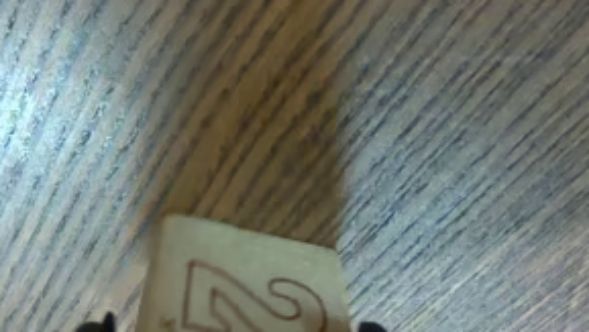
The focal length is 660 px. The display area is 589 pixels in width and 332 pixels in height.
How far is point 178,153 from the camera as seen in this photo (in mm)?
97

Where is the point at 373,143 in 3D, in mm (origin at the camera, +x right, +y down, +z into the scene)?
(11, -3, 97)

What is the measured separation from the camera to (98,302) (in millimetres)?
114

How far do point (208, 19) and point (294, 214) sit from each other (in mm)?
34

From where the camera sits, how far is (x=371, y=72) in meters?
0.090

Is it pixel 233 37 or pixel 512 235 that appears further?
pixel 512 235

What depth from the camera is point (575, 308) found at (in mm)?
117

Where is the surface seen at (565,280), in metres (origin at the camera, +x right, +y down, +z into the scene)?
(0.043, 0.018, 0.113)

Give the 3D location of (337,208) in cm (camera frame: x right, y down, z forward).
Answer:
(0.6, 0.6, 10.3)

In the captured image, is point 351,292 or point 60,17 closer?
point 60,17

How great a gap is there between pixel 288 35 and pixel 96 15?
2.5cm

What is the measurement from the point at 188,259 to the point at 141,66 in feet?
0.093

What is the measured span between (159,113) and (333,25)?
2.7cm

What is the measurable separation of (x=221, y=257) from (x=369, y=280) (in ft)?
0.090

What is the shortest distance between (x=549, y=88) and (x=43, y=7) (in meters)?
0.069

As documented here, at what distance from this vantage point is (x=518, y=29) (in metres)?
0.087

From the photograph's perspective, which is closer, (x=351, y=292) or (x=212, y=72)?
(x=212, y=72)

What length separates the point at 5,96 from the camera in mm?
90

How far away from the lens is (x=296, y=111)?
0.093 metres

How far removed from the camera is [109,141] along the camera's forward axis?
9.5 centimetres

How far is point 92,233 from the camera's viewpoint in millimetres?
105
